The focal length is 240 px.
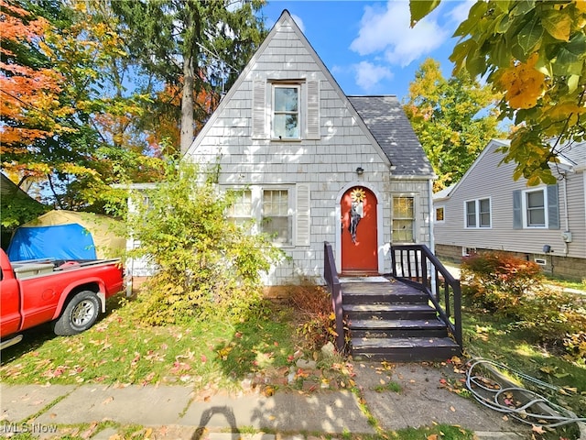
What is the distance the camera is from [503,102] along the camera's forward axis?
7.42 feet

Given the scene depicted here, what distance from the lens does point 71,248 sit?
26.2 feet

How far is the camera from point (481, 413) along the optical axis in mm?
2803

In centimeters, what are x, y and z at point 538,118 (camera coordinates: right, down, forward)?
(199, -82, 193)

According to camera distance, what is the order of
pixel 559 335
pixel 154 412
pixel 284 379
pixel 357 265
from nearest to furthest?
1. pixel 154 412
2. pixel 284 379
3. pixel 559 335
4. pixel 357 265

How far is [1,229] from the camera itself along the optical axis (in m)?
8.15

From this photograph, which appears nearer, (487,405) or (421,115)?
(487,405)

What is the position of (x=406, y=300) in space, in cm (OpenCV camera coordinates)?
(220, 156, 466)

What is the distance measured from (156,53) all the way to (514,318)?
15.4 metres

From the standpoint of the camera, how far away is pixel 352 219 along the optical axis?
631cm

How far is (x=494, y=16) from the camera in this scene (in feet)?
4.14

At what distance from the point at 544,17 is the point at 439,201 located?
56.1 ft

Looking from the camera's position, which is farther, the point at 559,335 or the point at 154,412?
the point at 559,335

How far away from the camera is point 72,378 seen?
11.3 feet

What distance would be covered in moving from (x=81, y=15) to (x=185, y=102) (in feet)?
14.8

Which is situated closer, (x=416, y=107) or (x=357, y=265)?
(x=357, y=265)

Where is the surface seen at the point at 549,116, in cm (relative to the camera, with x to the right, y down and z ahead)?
(194, -78, 180)

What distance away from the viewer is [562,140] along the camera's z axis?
245 centimetres

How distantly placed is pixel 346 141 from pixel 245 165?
2.76m

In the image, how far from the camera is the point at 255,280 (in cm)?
532

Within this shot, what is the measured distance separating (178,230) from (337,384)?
12.8 feet

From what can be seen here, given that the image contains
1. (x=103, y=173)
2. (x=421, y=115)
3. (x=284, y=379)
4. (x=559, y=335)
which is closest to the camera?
(x=284, y=379)

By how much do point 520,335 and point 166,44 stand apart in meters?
14.8
